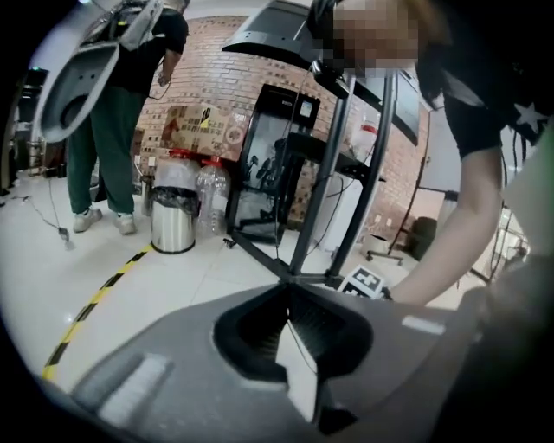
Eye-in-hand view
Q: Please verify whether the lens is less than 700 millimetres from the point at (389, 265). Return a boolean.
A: False
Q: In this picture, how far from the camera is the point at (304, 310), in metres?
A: 0.084
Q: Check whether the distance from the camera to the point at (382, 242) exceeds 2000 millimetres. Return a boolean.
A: False
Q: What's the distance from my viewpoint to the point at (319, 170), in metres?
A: 0.400
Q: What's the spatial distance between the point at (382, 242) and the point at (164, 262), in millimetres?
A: 1612
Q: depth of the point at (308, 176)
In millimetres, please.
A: 1180
